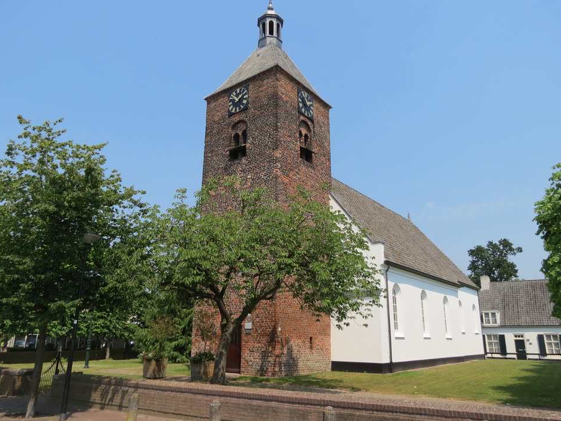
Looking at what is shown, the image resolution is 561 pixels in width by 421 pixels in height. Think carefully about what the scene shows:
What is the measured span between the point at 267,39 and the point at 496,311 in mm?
33837

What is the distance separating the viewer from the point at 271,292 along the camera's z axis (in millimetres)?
14089

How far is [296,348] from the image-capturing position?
18.6 meters

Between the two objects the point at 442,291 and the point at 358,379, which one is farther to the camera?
the point at 442,291

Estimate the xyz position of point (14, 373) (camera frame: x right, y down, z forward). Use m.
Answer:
(-9.57, 5.86, 15.17)

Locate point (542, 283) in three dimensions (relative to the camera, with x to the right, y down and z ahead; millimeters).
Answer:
(26231, 7252, 42392)

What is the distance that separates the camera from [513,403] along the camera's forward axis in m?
11.7

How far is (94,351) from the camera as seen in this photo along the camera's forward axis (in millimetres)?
34918

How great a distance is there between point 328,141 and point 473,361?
18.5m

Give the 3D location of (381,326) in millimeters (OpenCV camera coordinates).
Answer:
(4675, 5337, 19578)

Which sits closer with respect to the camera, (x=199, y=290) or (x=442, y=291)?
(x=199, y=290)

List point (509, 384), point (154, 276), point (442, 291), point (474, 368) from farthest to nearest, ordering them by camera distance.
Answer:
point (442, 291) → point (474, 368) → point (509, 384) → point (154, 276)

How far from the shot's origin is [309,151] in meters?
22.5

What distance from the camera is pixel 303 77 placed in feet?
83.0

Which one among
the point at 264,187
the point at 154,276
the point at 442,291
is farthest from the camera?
the point at 442,291

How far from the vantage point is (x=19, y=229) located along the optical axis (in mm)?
11704

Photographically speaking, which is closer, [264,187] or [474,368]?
[264,187]

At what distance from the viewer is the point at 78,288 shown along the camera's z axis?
40.5 ft

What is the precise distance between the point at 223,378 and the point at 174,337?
11.1m

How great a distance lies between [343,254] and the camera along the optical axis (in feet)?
43.9

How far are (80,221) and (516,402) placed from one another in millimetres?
13631

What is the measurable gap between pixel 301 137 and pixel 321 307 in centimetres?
1132

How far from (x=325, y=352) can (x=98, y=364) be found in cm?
1671
